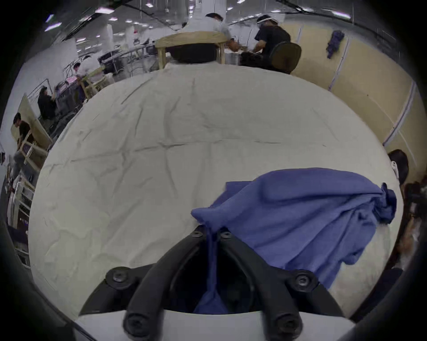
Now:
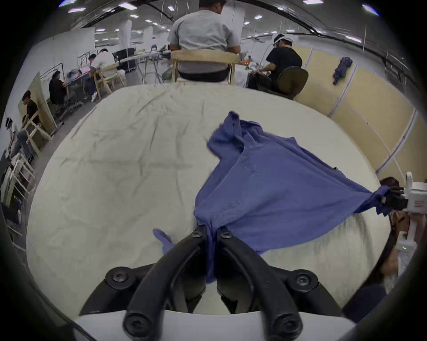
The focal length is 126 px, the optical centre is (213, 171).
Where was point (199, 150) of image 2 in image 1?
[192, 124]
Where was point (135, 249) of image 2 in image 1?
[123, 256]
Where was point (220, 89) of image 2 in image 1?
[210, 68]
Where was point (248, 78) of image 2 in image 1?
[238, 58]
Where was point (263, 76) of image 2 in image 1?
[255, 55]
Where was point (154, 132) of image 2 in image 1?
[139, 115]
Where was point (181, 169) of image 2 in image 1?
[172, 148]
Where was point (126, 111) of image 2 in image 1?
[111, 103]
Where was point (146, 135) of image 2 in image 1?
[131, 119]
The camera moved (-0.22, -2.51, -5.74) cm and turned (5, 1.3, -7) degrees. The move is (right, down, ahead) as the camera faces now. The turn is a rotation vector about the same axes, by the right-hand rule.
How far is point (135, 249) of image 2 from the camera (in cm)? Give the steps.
In image 1: (123, 256)
Lens distortion: too large to triangulate
Depth: about 15.3 cm
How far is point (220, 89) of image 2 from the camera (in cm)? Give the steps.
In image 1: (210, 68)
Lens distortion: too large to triangulate
Depth: about 60.5 cm
